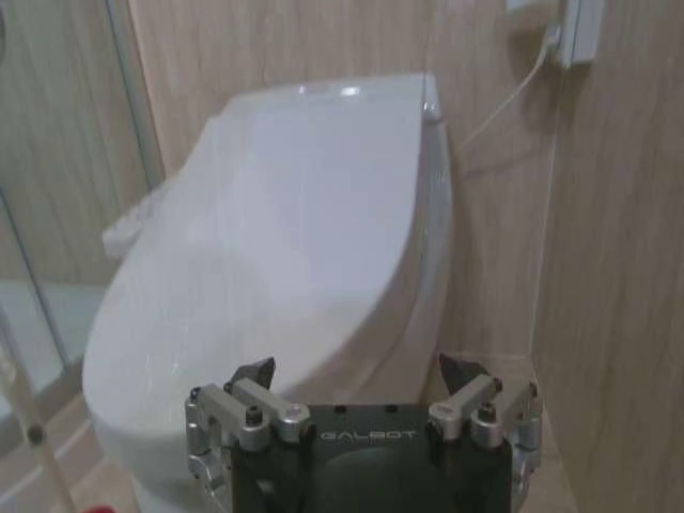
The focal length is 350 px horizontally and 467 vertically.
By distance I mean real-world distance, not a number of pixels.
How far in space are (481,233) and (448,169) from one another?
0.207 meters

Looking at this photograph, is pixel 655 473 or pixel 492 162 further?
pixel 492 162

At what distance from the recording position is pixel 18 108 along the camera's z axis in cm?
70.5

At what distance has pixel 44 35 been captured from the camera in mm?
751

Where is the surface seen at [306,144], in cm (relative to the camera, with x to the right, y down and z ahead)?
(-5.9, -13.2, 51.2)

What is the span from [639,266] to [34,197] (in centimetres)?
112.1

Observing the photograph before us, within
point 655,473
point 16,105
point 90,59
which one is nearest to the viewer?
point 655,473

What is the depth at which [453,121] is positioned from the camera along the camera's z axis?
0.761m

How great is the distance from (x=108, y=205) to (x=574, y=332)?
1133mm

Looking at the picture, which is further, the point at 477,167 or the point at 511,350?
the point at 511,350

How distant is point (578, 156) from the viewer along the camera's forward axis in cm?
66.1

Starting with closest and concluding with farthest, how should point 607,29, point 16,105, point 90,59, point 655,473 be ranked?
point 655,473, point 607,29, point 16,105, point 90,59

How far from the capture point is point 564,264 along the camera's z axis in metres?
0.718

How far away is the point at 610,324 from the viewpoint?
53.7cm

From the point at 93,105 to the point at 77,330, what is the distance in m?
0.426

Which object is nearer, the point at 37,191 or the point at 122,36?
the point at 37,191

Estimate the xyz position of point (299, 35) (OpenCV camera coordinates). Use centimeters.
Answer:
(-10.7, -39.6, 79.6)

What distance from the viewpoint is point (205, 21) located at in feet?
2.728

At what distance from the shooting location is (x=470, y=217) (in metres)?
0.803

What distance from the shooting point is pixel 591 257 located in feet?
1.985

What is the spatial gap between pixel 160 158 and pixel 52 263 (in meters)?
0.313

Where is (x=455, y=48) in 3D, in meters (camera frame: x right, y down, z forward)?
(0.230, -0.339, 0.722)

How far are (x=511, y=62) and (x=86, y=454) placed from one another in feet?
3.685
